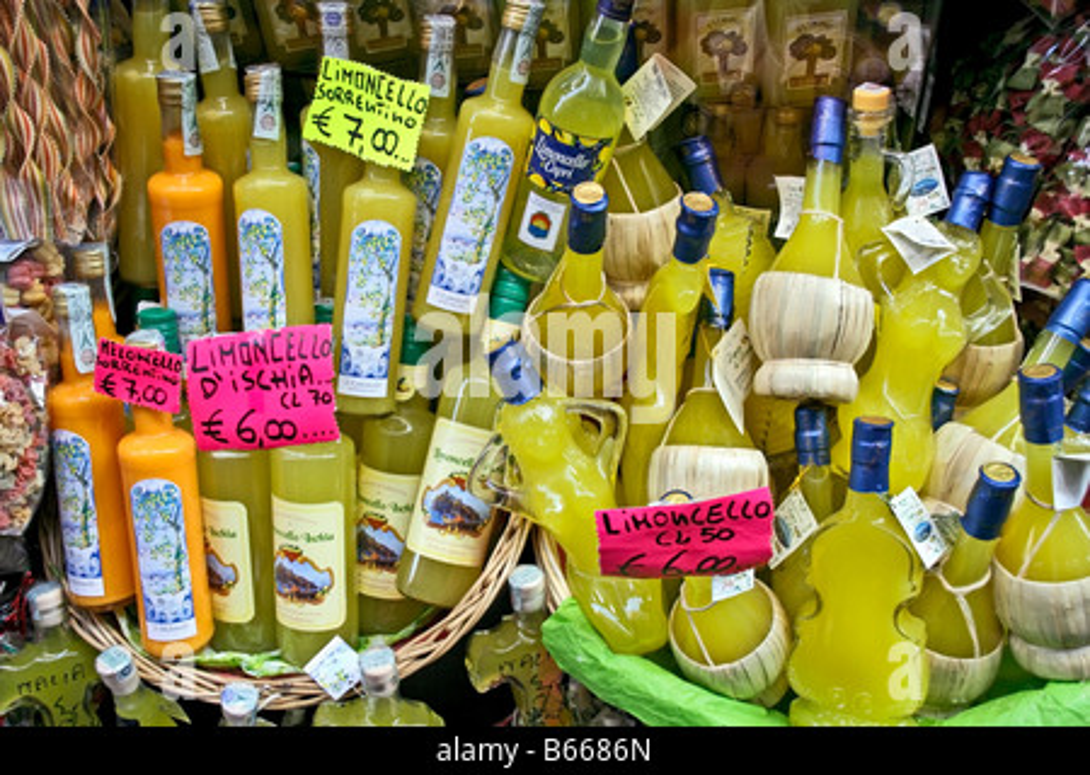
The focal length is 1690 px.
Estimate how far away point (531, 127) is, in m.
1.509
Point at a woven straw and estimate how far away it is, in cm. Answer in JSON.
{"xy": [294, 684], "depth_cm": 153.5}
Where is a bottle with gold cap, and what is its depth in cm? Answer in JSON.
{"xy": [88, 463], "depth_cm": 150.7}
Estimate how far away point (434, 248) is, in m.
1.532
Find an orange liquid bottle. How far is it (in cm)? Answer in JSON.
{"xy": [165, 529], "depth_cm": 149.9}
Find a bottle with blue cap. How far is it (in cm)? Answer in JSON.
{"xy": [919, 342], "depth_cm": 140.7}
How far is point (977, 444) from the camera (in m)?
1.402
